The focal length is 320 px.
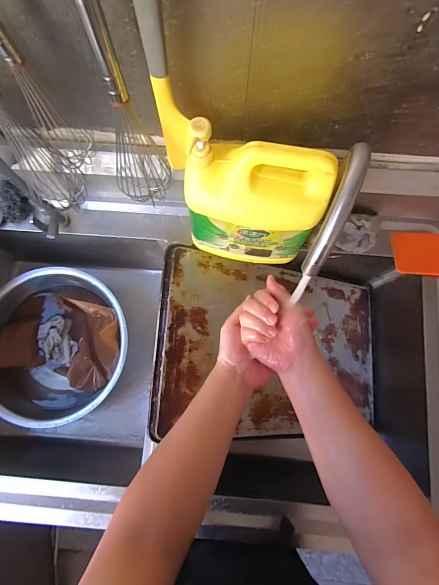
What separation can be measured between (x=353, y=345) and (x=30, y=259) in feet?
3.167

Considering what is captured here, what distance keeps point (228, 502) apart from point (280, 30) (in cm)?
74.5

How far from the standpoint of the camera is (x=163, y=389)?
1.966 feet

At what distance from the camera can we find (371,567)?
0.340 m

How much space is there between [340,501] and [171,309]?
41.0 cm

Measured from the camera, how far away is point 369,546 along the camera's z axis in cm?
34.8

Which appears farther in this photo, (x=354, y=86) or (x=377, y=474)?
(x=354, y=86)

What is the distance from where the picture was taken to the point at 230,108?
49.9cm

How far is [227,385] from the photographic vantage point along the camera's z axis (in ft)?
1.459

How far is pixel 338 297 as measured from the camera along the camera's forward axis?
84.8 centimetres

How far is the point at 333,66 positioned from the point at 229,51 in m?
0.135

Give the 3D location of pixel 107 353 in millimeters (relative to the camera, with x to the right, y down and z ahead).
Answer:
(-304, 168, 851)

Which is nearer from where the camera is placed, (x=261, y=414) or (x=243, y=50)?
(x=243, y=50)

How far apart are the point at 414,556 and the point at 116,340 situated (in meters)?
0.729

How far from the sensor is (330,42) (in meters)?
0.384

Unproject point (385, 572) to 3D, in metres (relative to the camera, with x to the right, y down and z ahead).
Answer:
(0.173, 0.293, 0.328)

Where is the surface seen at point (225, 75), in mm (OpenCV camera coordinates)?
(8, -299, 443)

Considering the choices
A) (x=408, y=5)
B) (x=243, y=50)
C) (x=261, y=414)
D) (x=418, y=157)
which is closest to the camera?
(x=408, y=5)

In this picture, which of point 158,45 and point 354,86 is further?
point 354,86

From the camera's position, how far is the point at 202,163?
0.451 m

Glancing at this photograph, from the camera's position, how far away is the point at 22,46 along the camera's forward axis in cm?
42.0

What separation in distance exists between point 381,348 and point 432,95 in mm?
616

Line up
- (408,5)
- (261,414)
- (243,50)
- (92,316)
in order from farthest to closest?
1. (92,316)
2. (261,414)
3. (243,50)
4. (408,5)
